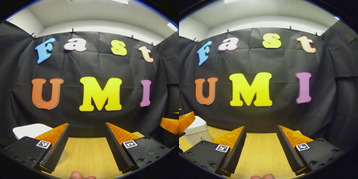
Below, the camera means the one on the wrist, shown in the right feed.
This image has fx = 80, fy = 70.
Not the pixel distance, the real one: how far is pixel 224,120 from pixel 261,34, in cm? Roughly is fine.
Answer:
108 cm
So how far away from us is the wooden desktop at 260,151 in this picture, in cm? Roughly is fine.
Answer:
41 cm
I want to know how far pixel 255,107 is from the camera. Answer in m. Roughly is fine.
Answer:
0.64 m
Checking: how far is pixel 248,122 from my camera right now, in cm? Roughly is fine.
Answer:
65 cm
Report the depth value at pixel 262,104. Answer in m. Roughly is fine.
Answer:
0.64 m
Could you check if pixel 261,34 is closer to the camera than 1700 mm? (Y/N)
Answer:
Y
